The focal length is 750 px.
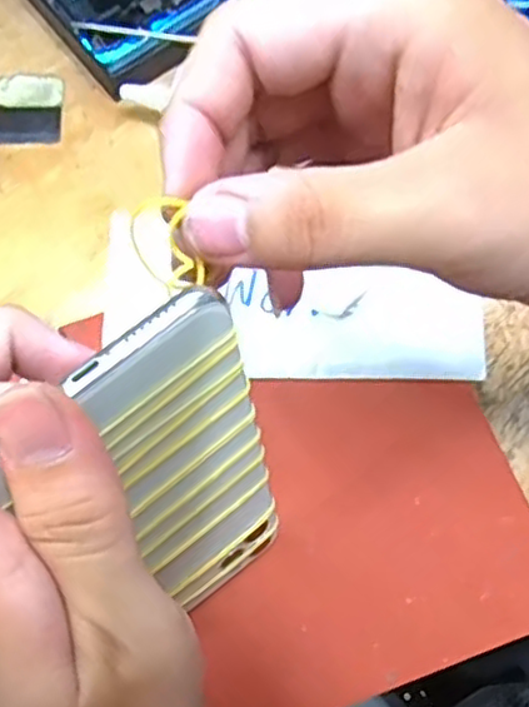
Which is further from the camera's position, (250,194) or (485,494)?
(485,494)

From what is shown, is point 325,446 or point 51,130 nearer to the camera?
point 325,446

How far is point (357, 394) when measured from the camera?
333mm

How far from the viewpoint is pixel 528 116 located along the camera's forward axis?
18.7 centimetres

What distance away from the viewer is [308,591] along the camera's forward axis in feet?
0.97

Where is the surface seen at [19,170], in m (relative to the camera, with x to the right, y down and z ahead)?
(-0.122, -0.085, 0.390)

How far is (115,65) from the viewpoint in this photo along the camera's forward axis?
0.41 meters

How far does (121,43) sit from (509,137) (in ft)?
0.91

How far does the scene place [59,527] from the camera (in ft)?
0.49

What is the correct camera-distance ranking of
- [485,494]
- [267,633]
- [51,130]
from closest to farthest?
[267,633]
[485,494]
[51,130]

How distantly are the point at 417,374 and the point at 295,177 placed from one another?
170mm

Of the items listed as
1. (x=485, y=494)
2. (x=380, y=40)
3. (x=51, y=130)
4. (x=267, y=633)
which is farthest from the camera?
(x=51, y=130)

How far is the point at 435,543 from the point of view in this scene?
0.30 meters

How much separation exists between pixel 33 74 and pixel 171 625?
33.8 cm

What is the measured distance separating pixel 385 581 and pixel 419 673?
0.04m

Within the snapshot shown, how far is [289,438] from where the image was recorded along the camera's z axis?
322mm

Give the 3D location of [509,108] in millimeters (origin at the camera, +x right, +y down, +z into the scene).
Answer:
(54, -52, 187)

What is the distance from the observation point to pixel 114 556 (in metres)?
0.15

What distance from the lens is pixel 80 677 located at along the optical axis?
0.15 meters

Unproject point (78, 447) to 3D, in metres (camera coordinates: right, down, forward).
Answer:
(-0.039, 0.020, 0.155)

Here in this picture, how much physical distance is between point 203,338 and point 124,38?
27.4 cm

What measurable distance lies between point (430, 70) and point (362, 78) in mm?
18
